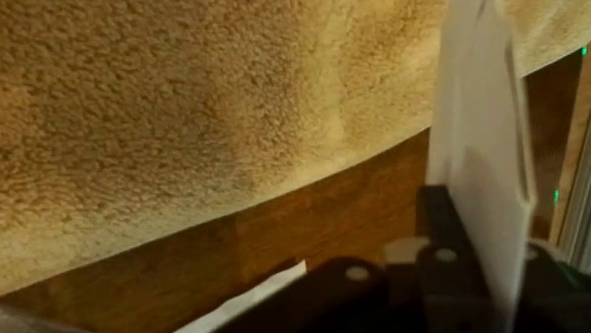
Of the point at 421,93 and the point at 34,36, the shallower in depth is the point at 34,36.
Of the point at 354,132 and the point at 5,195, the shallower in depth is the point at 5,195.
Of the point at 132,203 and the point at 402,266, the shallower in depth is the point at 402,266.
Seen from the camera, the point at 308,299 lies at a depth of 11.4 cm.
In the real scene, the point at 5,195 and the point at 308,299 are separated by 11.7 cm, point to point.
